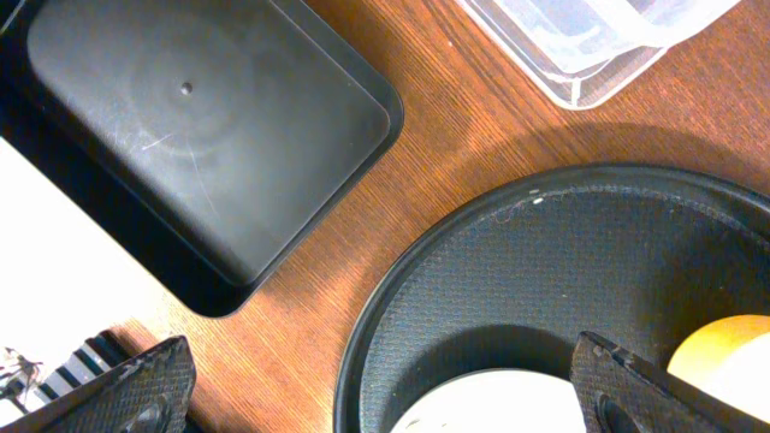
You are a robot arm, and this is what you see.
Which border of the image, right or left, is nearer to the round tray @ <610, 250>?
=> Right
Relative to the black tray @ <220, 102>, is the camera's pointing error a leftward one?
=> No
